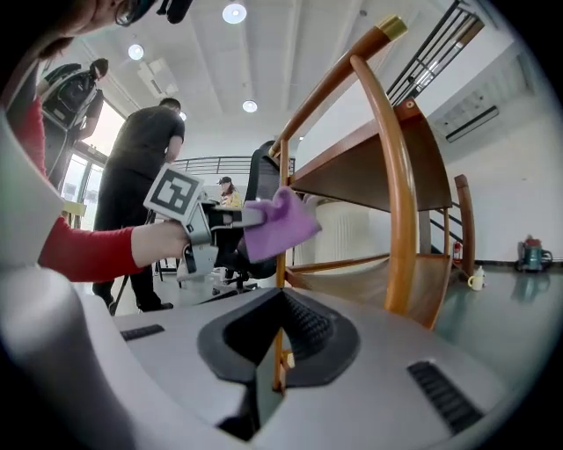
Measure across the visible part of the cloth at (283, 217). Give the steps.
True span: about 13.3 cm
Opposite edges: (244, 235), (306, 208)
Span in pixels = sqrt((306 - 244)^2 + (235 - 208)^2) = 68 px
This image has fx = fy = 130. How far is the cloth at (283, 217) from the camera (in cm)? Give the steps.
Depth = focal length * true span / span in pixels = 130 * 13.3 / 68 = 25.4 cm
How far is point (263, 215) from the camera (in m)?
0.242
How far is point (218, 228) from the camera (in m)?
0.192
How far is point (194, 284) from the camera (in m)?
1.137
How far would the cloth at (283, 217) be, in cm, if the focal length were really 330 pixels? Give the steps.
Depth = focal length * true span / span in pixels = 330 * 13.3 / 68 = 64.5 cm
